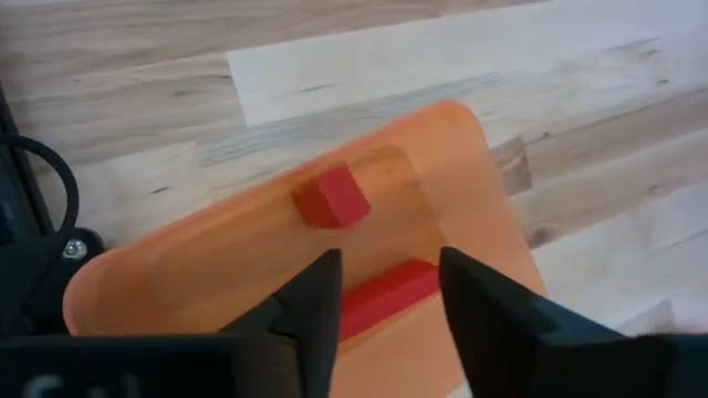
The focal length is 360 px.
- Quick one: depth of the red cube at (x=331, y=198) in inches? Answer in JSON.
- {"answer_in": 7.0}
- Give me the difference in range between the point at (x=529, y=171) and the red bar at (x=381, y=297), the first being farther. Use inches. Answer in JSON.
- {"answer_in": 2.4}
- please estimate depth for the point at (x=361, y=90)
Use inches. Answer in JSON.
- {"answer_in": 8.7}
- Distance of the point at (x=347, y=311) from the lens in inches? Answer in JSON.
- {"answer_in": 7.8}
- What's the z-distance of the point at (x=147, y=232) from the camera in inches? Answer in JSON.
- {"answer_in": 7.4}
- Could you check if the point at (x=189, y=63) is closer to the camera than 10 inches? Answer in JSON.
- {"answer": true}
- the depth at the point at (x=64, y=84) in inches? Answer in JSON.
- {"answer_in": 6.9}
